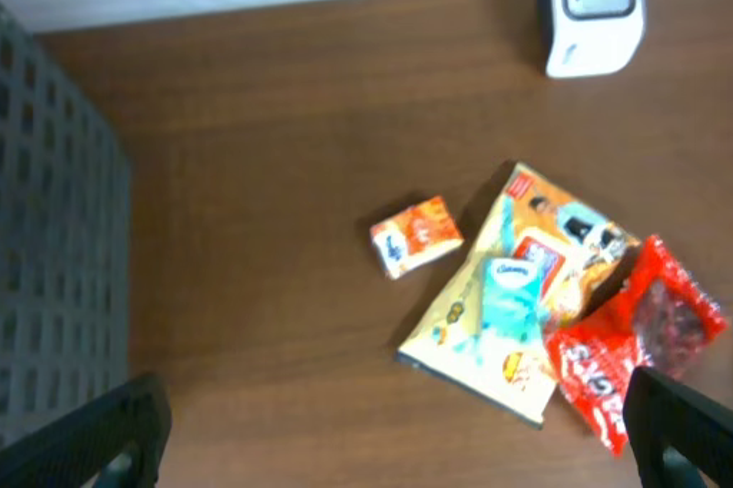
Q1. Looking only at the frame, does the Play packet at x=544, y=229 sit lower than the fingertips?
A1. No.

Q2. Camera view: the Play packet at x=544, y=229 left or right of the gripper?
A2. Relative to the gripper, the Play packet at x=544, y=229 is on the right.

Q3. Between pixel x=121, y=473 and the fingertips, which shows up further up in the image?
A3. The fingertips are further up in the image.

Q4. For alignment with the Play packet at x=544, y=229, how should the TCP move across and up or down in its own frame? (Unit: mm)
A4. The in-plane displacement from the gripper axis to the Play packet at x=544, y=229 amounts to 133 millimetres to the right and 115 millimetres down.

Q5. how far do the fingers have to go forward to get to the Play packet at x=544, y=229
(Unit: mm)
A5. Along where the gripper points, the separation between its tips and the Play packet at x=544, y=229 is 315 millimetres.

